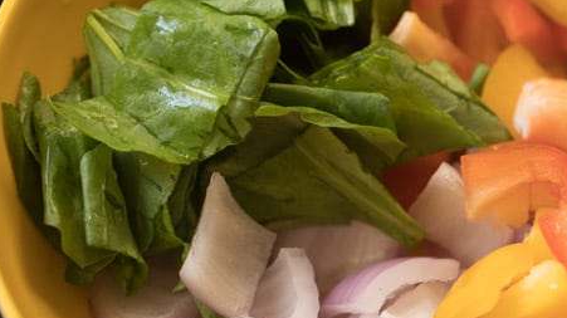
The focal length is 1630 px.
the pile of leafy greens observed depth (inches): 15.3
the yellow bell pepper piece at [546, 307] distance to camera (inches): 14.9
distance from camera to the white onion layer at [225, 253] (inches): 15.5
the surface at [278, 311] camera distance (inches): 15.7
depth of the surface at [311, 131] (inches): 15.8
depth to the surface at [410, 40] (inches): 16.9
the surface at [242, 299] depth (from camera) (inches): 15.6
